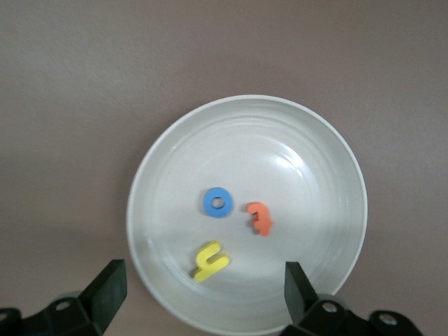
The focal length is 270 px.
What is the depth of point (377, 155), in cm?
25.5
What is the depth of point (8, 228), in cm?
22.0
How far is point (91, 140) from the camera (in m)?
0.223
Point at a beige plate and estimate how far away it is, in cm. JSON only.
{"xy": [281, 140], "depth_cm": 23.4}
